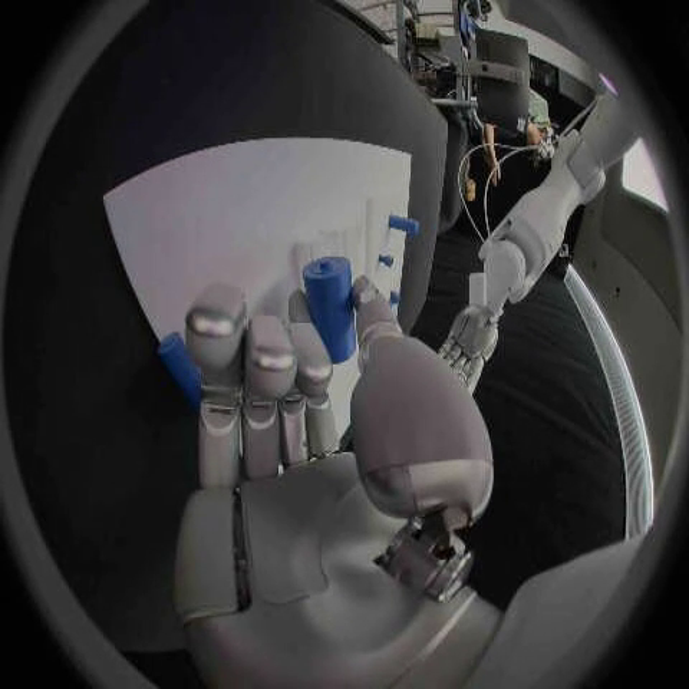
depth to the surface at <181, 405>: 108 millimetres
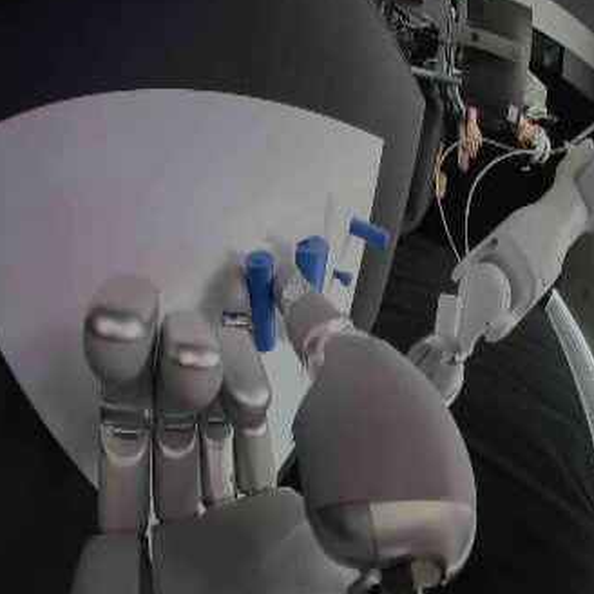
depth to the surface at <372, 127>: 273 millimetres
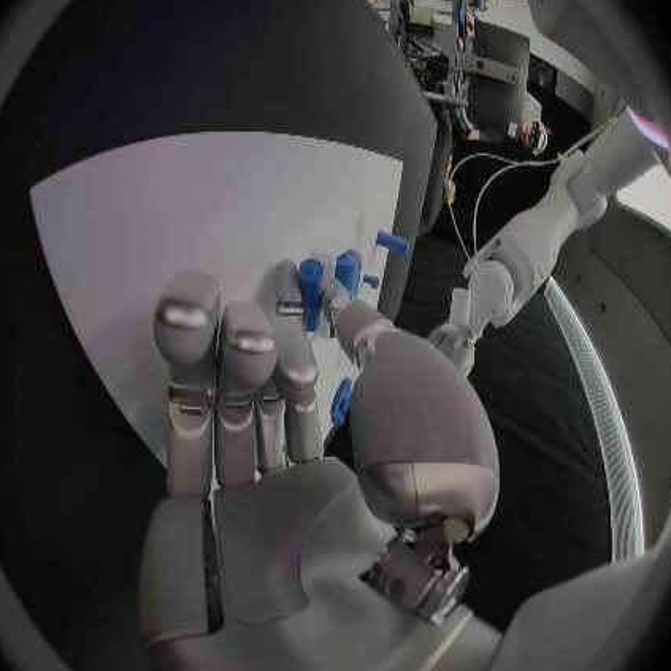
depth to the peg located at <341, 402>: 361 millimetres
